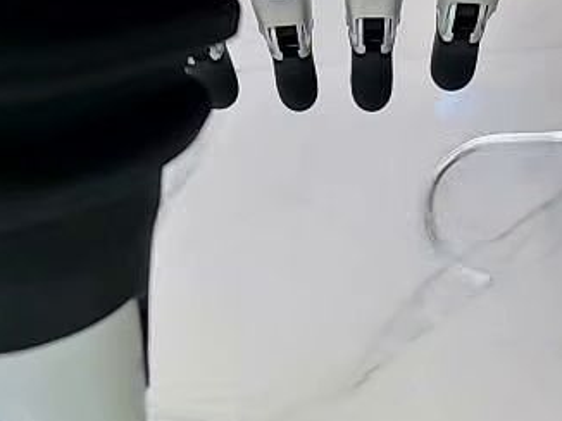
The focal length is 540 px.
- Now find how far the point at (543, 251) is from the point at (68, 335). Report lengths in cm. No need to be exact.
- About 86 cm.
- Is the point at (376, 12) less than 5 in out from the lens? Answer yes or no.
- no
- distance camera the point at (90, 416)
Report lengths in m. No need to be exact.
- It's 0.07 m away.
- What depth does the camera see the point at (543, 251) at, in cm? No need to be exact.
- 80 cm.
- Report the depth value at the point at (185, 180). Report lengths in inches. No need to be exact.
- The camera is 40 in from the point at (185, 180).
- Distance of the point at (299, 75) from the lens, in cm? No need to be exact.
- Somewhere near 20 cm.
